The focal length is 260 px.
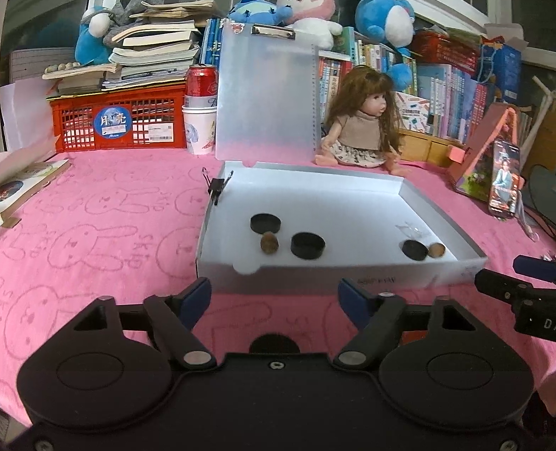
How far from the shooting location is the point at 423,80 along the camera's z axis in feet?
1.908

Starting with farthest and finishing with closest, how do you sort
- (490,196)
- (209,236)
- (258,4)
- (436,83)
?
(436,83)
(258,4)
(490,196)
(209,236)

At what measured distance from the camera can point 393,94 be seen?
1.678 feet

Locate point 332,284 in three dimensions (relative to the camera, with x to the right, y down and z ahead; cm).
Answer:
(4.4, 4.8, 20.8)

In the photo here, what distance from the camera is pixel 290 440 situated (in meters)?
0.037

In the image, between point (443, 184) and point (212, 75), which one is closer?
point (212, 75)

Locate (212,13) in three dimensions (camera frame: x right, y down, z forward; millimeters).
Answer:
(-144, -461, 425)

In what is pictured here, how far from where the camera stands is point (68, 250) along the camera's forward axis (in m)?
0.214

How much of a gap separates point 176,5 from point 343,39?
1.348ft

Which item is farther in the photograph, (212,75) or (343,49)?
(343,49)

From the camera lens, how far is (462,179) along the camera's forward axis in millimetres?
489

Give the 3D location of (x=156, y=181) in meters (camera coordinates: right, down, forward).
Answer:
(-0.189, -0.068, 0.377)

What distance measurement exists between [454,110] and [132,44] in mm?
876

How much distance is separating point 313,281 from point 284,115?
0.418 m

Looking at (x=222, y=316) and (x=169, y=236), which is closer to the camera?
(x=222, y=316)

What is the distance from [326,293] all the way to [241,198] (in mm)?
181

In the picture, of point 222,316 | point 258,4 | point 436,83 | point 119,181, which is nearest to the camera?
point 222,316

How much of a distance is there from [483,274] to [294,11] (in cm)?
70.4

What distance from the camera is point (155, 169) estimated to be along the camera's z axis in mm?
418

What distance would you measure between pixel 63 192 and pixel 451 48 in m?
0.996

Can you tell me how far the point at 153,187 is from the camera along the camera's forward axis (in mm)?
357

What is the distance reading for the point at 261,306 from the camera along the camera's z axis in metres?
0.199

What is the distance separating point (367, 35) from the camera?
0.531 meters
